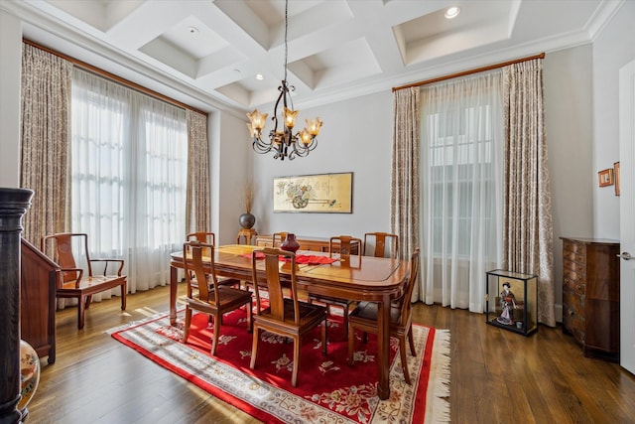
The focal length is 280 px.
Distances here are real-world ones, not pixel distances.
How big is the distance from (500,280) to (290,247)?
2430 millimetres

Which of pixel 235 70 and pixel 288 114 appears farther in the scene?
pixel 235 70

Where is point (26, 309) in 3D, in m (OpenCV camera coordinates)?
(-2.30, 0.77, 2.18)

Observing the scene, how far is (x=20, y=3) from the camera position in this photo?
261cm

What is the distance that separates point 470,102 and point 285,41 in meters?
2.45

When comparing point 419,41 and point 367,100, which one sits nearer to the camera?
point 419,41

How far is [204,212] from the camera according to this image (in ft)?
16.7

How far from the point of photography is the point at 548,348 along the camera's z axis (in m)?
2.57

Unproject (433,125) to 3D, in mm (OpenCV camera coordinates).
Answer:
(1584, -1183, 3771)

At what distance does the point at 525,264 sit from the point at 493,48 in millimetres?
2562

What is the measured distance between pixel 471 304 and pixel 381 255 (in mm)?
1320

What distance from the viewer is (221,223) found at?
16.8ft

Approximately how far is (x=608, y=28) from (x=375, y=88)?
246 cm

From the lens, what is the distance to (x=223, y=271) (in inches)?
101

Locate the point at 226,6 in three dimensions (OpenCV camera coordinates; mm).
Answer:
(-907, -2052, 2750)

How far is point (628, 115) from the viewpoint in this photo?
2162mm

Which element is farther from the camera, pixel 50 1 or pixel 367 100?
pixel 367 100

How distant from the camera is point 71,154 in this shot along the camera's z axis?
3.41 meters

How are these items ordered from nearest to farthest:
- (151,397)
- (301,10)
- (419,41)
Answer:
(151,397) < (301,10) < (419,41)

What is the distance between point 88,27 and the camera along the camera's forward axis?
292 cm

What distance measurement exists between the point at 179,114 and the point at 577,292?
5797 millimetres

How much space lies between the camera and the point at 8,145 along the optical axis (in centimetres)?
267

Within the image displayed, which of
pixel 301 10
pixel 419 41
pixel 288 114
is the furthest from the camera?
pixel 419 41
